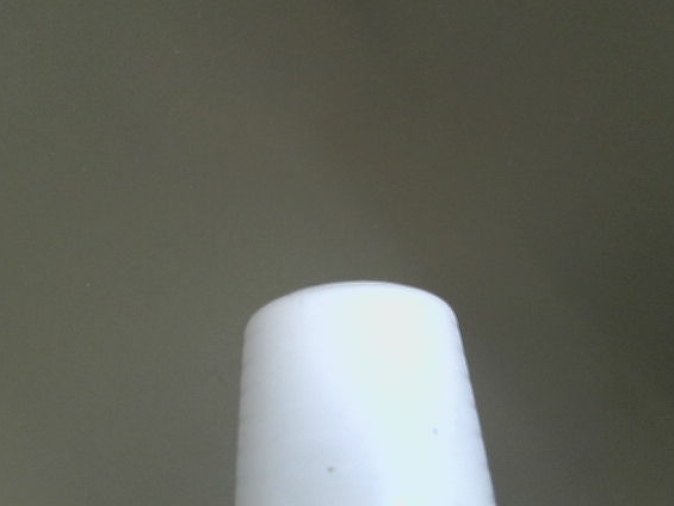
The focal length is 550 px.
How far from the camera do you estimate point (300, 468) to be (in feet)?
0.349

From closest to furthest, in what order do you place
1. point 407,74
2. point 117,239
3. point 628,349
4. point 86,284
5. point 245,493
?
point 245,493 → point 407,74 → point 628,349 → point 117,239 → point 86,284

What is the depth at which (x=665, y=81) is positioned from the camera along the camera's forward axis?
17.3 centimetres

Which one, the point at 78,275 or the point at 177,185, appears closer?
the point at 177,185

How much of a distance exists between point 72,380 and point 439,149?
250 millimetres

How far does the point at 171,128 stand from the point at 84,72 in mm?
39

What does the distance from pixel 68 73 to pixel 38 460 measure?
28.4 centimetres

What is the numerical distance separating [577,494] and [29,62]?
31.8 centimetres

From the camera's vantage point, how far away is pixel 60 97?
219mm

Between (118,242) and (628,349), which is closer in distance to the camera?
(628,349)

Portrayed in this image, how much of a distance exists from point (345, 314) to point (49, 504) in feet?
1.283

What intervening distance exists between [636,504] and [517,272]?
0.150 meters

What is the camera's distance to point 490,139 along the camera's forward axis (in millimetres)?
194

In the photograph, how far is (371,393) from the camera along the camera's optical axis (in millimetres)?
114

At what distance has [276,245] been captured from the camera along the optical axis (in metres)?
0.237

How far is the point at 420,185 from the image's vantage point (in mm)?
209

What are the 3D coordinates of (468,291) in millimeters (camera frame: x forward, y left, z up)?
(230, -54, -16)

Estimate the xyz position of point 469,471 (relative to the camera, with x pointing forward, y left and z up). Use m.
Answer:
(0.113, -0.027, -0.044)

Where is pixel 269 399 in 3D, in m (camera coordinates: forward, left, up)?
(0.120, 0.015, -0.032)

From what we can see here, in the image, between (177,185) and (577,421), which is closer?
(177,185)

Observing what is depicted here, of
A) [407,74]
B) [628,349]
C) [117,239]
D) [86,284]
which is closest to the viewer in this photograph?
[407,74]

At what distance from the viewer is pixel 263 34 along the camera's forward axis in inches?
7.46

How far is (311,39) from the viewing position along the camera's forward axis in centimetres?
18.7
